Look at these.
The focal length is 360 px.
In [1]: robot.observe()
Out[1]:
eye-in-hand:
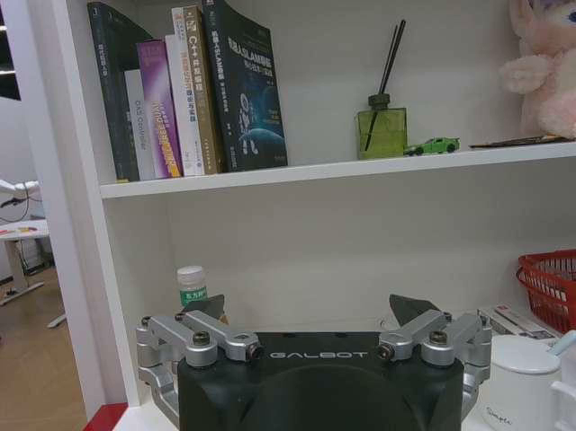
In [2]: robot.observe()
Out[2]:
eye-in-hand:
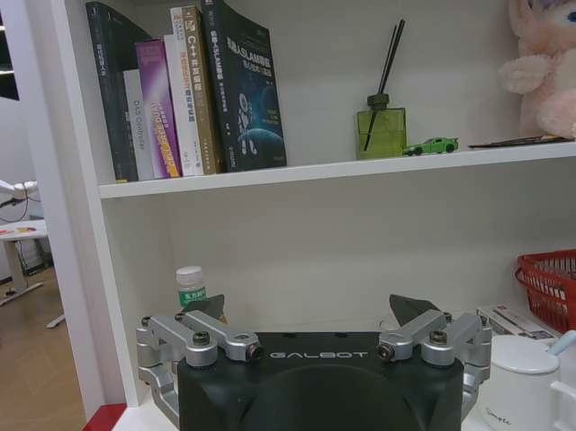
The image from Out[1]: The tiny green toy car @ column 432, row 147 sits 0.514 meters from the camera.
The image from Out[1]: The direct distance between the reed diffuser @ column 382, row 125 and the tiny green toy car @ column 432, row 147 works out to 0.166 meters.
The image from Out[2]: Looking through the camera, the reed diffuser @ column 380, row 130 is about 0.663 meters away.
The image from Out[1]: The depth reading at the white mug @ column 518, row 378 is 0.406 meters.
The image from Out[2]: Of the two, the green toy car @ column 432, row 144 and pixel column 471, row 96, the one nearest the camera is the green toy car @ column 432, row 144.
